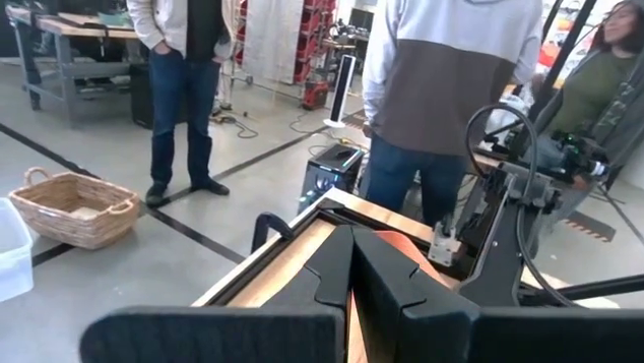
**depth from camera for the spot at pixel column 228, row 73**
4.63 metres

**Along the viewing direction, how far away is the spot at pixel column 342, row 134?**
4.31 metres

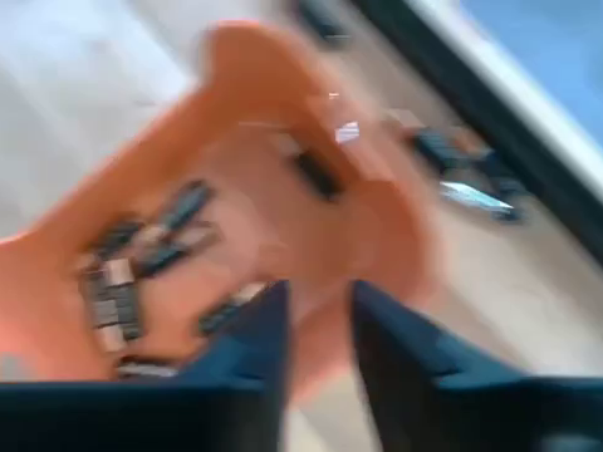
**depth from camera for the spot at pixel column 118, row 54**
0.25 metres

**Along the viewing direction, how far away is the spot at pixel column 298, row 175?**
0.24 metres

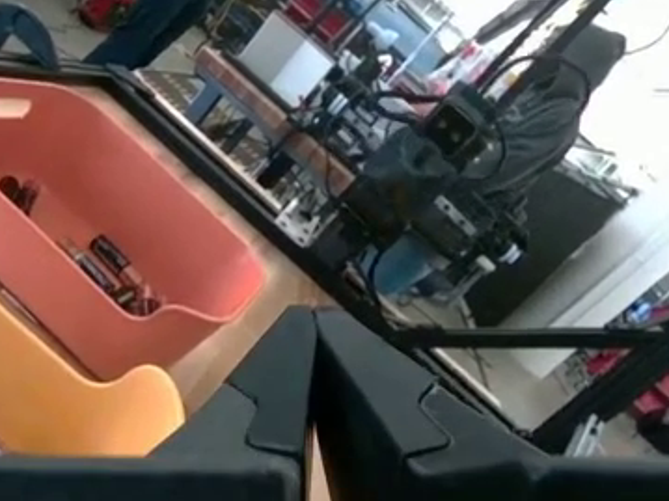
**depth from camera for the spot at pixel column 138, row 373**
0.25 metres

**Along the viewing direction, how far away is the spot at pixel column 332, row 125?**
1.89 metres

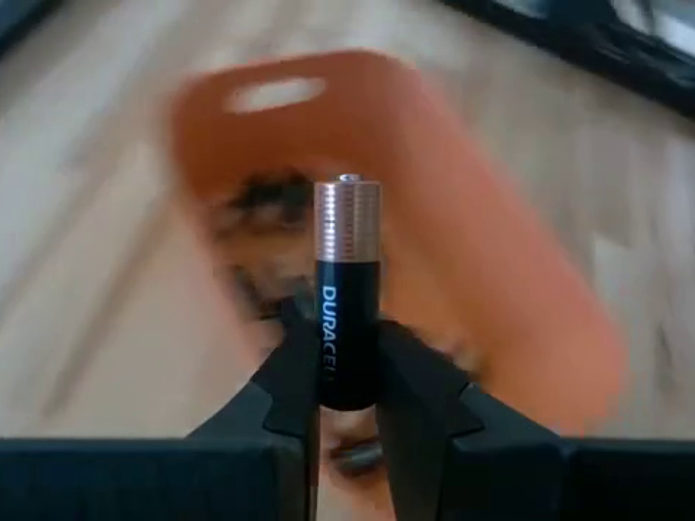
**depth from camera for the spot at pixel column 52, row 391**
0.19 metres

**Along the viewing direction, how far away is the spot at pixel column 242, row 73?**
0.22 metres

